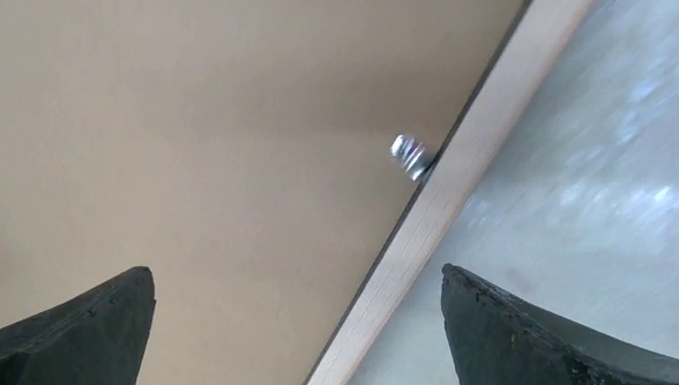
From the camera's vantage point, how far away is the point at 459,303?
0.133m

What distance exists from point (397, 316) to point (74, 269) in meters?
0.187

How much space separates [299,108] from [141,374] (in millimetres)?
200

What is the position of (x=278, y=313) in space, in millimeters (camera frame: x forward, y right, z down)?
(246, -30, 60)

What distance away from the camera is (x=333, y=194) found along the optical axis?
21.3 cm

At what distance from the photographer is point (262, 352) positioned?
0.258m

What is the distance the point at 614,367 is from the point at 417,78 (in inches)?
5.09

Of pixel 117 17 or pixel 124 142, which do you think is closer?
pixel 117 17

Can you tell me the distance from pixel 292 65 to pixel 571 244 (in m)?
0.125

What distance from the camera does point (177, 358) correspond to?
28.0 centimetres

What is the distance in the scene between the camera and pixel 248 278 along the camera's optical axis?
24.3 cm

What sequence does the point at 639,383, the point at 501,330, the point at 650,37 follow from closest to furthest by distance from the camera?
the point at 639,383, the point at 501,330, the point at 650,37

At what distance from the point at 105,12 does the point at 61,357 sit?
0.174 m

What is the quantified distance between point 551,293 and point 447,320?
78mm

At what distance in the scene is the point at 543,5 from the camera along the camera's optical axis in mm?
166

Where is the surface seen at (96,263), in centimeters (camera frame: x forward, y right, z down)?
(27.1, -13.7, 4.0)

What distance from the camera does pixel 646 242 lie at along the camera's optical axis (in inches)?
7.26

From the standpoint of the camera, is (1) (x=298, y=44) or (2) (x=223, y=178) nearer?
(1) (x=298, y=44)

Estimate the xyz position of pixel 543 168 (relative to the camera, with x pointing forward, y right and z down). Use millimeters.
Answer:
(185, 73, -9)

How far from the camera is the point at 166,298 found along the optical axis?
0.867 ft

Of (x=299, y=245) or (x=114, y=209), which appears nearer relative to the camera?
(x=299, y=245)

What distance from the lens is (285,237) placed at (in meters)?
0.228

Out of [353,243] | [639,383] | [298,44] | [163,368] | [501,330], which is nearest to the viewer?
[639,383]
